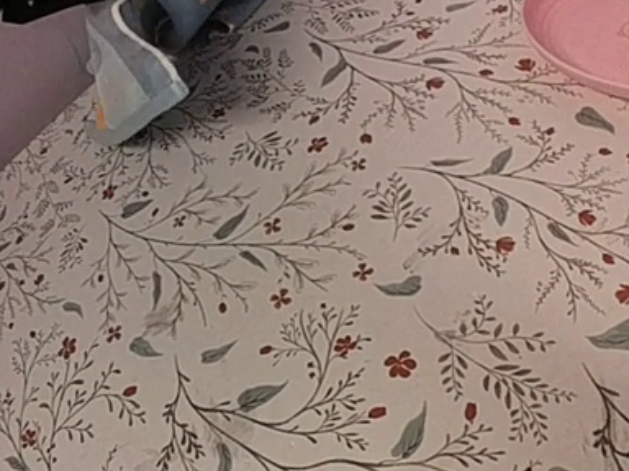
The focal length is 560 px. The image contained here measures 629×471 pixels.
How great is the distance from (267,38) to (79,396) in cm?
39.6

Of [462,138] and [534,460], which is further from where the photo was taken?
[462,138]

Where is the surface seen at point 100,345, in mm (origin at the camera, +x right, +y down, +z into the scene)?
(-155, 81, 382)

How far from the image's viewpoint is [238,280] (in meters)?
0.374

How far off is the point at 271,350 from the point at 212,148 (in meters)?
0.215

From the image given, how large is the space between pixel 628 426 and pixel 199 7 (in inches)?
21.38

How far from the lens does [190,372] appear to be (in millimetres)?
341

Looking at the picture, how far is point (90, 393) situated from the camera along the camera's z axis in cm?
35.8

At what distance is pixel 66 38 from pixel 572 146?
0.647 meters

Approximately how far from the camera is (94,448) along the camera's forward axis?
12.93 inches

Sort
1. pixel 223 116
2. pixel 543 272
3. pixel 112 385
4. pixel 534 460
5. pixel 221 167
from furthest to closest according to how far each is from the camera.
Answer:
pixel 223 116, pixel 221 167, pixel 112 385, pixel 543 272, pixel 534 460

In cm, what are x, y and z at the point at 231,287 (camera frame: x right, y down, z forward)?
(-5.5, 3.5, 37.1)

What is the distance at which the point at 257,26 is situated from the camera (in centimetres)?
58.6

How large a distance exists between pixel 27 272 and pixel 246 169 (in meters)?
0.232

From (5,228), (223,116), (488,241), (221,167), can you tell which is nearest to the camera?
(488,241)

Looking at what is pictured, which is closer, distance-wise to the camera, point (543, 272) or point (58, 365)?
point (543, 272)

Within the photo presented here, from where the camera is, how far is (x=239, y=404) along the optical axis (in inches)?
12.37

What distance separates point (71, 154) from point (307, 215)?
0.330 m

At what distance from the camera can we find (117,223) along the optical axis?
1.517 feet

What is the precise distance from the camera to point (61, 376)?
0.378 m

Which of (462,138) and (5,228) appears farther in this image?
(5,228)

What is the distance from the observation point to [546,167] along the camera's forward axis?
0.336m

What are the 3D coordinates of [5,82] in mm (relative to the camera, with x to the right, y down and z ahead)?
(-408, -204, 644)
